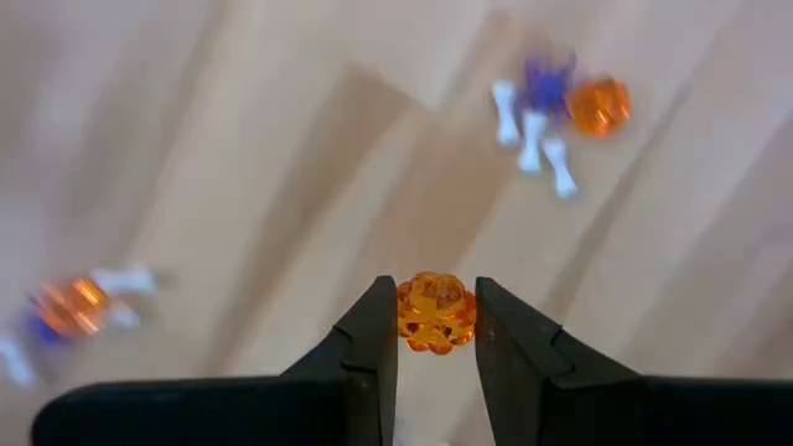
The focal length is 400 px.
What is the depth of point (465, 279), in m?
0.189
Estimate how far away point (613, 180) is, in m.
0.179
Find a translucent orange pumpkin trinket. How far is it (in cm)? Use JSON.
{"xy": [436, 304], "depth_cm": 10.8}
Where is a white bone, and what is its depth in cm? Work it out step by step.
Position in the image: (504, 88)
Opposite edges: (504, 80), (507, 145)
Span in the image = √((507 - 504)² + (145 - 80)²) = 65 px
Real span ≈ 2.7 cm
Depth = focal length × real span / span in the image = 400 × 2.7 / 65 = 16.6 cm
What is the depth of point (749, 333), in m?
0.194
